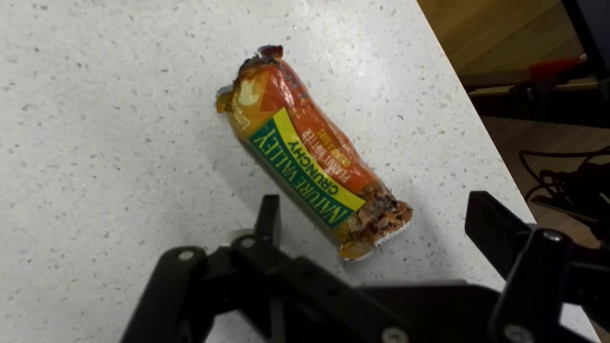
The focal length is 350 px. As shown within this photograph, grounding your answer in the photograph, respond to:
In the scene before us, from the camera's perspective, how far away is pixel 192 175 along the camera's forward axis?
20.1 cm

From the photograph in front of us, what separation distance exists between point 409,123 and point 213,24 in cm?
12.3

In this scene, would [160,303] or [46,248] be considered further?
[46,248]

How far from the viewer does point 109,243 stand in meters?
0.20

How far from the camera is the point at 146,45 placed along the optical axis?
185 millimetres

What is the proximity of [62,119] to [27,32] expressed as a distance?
46 millimetres

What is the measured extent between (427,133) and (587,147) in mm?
1302

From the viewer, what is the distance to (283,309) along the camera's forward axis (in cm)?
9.3

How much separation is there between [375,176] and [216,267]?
110 millimetres

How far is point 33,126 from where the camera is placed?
189 millimetres

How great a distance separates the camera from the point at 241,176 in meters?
0.20

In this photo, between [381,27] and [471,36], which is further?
[471,36]

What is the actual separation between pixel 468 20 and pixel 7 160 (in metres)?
1.15

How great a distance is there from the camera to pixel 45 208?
0.20 metres

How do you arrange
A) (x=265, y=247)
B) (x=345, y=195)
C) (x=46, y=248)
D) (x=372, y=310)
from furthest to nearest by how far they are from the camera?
(x=46, y=248) → (x=345, y=195) → (x=265, y=247) → (x=372, y=310)

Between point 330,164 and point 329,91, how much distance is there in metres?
0.05

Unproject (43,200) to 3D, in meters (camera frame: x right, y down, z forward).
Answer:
(-0.150, 0.019, 0.197)

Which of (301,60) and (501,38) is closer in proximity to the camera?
(301,60)

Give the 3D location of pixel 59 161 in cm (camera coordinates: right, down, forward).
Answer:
(-13.8, -0.3, 19.3)

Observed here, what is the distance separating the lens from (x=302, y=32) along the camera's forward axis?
0.19 meters

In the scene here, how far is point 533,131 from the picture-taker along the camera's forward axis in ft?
3.74

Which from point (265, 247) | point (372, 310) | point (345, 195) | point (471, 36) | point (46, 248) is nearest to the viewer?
point (372, 310)

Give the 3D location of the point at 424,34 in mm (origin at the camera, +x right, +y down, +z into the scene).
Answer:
(65, -75, 196)
